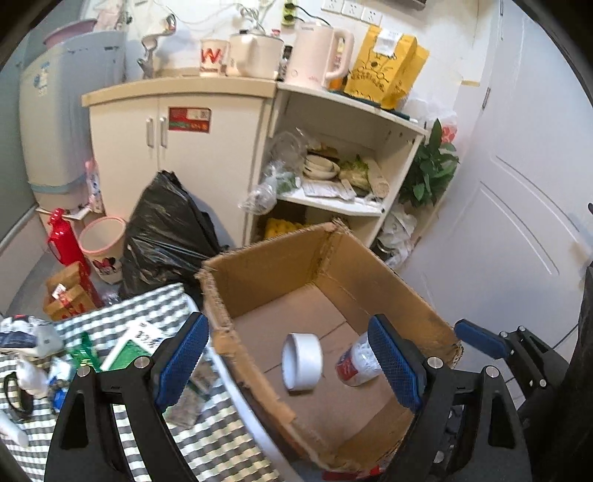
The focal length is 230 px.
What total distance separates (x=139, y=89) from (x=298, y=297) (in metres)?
0.755

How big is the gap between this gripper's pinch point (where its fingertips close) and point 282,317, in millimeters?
258

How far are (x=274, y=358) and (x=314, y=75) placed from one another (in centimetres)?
73.1

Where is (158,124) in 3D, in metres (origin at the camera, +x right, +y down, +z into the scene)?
(-0.406, -0.409, 0.553)

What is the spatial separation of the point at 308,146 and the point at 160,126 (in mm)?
511

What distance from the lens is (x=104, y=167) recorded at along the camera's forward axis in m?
0.642

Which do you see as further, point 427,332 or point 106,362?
point 427,332

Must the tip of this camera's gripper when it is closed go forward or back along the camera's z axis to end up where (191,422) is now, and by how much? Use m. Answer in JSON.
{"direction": "forward", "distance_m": 0.052}

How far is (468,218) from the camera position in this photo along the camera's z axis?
697mm

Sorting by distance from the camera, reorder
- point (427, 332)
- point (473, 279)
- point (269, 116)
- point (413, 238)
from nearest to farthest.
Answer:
point (427, 332), point (269, 116), point (473, 279), point (413, 238)

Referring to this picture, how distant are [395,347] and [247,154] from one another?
661 mm

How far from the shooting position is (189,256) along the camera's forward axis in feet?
2.305

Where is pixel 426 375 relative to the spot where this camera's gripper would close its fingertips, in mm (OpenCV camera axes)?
(50, 9, -67)

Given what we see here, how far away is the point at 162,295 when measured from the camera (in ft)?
0.997

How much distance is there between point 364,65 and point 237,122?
0.485m

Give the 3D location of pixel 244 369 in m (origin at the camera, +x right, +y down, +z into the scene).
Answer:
(-0.040, 0.106, 0.188)

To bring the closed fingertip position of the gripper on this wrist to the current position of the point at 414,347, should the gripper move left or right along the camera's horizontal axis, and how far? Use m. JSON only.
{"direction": "right", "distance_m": 0.053}

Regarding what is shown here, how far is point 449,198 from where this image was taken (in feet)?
2.704

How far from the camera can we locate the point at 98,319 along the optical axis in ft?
0.802

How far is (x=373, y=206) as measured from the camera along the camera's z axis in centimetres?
80.2

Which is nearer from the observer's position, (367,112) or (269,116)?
(269,116)

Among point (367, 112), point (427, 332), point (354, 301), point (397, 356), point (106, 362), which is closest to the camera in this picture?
point (397, 356)

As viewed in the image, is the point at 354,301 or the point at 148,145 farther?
the point at 148,145

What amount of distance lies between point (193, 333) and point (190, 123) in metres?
0.679

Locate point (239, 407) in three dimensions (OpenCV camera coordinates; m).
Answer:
(-0.056, 0.180, 0.222)

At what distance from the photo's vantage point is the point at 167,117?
0.540 meters

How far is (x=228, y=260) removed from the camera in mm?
261
